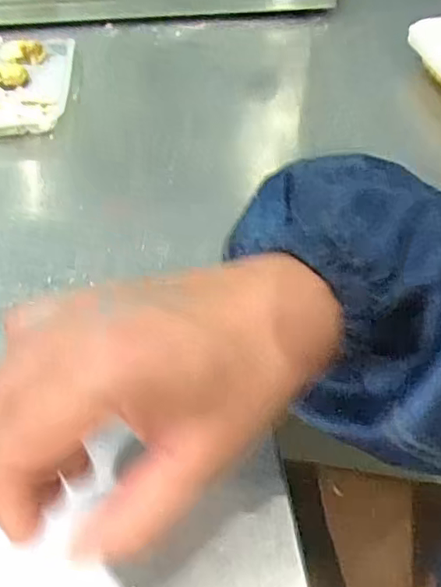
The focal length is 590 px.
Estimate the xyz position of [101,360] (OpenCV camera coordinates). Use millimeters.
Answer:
(-36, 20, 180)

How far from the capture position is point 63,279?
403 millimetres

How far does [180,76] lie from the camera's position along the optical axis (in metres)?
0.620

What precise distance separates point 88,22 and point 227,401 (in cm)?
62.7

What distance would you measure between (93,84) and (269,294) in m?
0.469

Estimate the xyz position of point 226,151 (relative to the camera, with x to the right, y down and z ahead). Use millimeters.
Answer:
(6, -136, 575)

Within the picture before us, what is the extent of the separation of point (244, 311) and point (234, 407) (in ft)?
0.107

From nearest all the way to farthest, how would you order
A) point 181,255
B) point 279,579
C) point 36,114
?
point 279,579 → point 181,255 → point 36,114

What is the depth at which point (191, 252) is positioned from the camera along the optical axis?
16.48 inches

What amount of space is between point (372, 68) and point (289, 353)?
1.686 feet

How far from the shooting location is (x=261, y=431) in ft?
0.658

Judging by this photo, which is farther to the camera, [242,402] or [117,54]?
[117,54]

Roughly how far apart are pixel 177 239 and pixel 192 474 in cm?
25.5

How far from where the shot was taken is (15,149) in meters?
0.517

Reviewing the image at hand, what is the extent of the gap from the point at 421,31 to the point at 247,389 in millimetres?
545

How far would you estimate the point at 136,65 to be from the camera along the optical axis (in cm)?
62.6

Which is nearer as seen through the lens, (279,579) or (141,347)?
(141,347)

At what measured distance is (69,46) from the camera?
62.0 cm

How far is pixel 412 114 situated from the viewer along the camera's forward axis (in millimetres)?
594

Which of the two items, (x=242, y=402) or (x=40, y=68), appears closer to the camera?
(x=242, y=402)

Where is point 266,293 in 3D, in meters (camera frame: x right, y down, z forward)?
(0.016, 0.000, 0.208)

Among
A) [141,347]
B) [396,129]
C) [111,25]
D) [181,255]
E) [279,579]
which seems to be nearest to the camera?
[141,347]

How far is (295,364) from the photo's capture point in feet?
0.666
